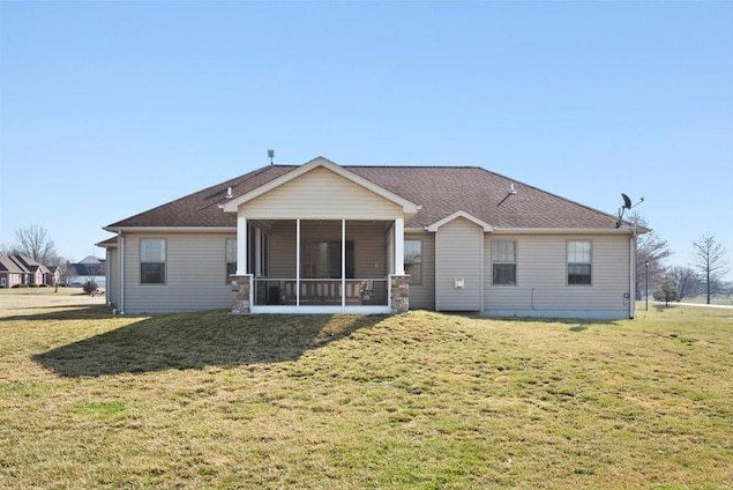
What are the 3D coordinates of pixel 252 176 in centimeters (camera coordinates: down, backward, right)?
(-274, -2165, -456)

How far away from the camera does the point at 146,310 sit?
1841 cm

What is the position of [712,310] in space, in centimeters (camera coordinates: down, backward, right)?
(361, -3003, 1915)

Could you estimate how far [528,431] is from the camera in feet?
23.7

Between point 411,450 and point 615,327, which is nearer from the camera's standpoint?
point 411,450

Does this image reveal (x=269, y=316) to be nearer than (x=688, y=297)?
Yes

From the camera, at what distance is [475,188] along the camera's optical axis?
69.8 feet

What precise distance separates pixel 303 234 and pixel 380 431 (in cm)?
1211

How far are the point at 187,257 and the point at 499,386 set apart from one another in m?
12.5

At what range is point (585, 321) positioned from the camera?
54.8ft

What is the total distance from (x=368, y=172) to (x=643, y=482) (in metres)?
17.8

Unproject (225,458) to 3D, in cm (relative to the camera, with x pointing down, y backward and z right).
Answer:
(254, -646, -168)

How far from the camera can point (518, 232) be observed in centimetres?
1818

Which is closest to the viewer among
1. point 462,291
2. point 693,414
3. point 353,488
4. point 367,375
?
point 353,488

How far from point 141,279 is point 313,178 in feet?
25.5

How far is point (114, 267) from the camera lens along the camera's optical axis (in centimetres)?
2410

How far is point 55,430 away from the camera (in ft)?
24.4

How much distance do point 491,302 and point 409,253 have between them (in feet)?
10.4

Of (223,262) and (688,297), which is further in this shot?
(688,297)

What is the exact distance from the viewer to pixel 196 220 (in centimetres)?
1845

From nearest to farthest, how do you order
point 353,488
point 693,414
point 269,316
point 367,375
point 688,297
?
1. point 353,488
2. point 693,414
3. point 367,375
4. point 269,316
5. point 688,297

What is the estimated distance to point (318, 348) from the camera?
37.6 feet

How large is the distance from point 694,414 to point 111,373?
32.1 feet
